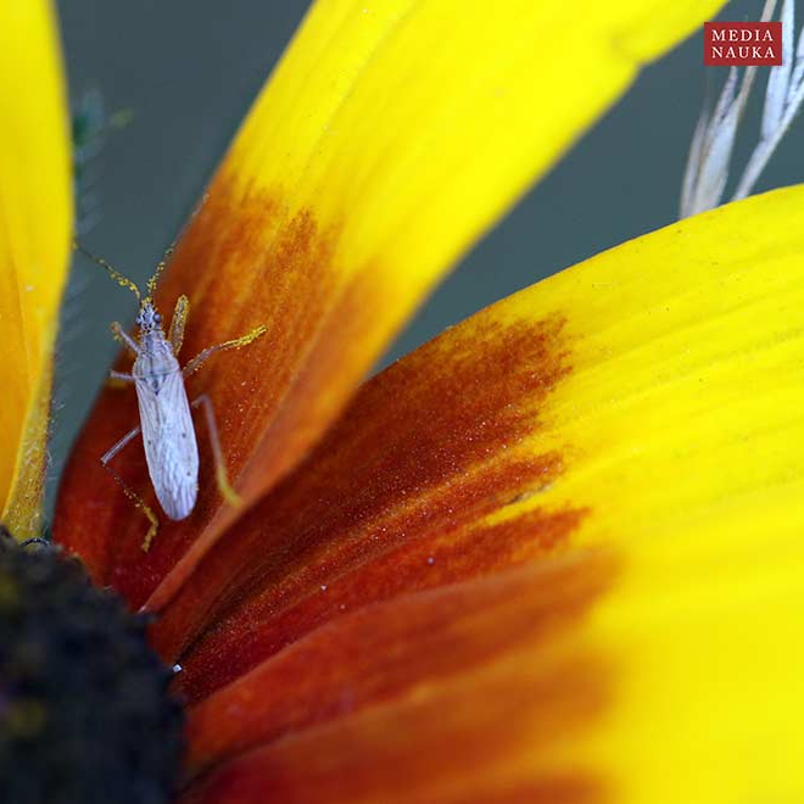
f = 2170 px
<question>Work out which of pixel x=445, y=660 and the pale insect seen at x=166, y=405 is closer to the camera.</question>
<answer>For pixel x=445, y=660 versus the pale insect seen at x=166, y=405, closer to the camera is pixel x=445, y=660.</answer>
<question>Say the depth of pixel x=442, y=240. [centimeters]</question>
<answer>Pixel x=442, y=240 appears at a camera distance of 7.0 centimetres.</answer>
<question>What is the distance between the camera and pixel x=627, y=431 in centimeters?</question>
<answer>Seen from the camera, pixel x=627, y=431 lies at a depth of 7.6 centimetres.</answer>
